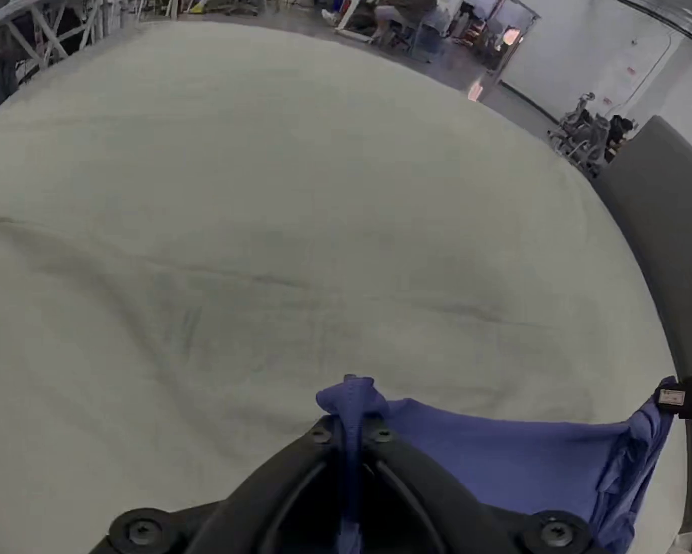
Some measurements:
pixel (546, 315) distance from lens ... 33 cm
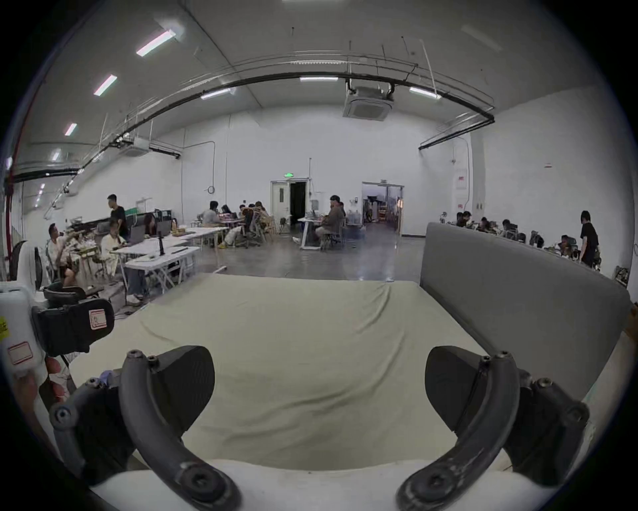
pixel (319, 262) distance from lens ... 387 cm
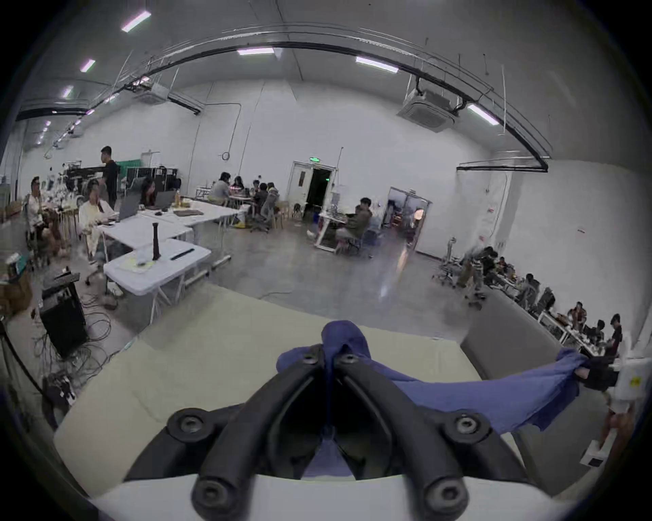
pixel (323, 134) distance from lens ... 573 cm
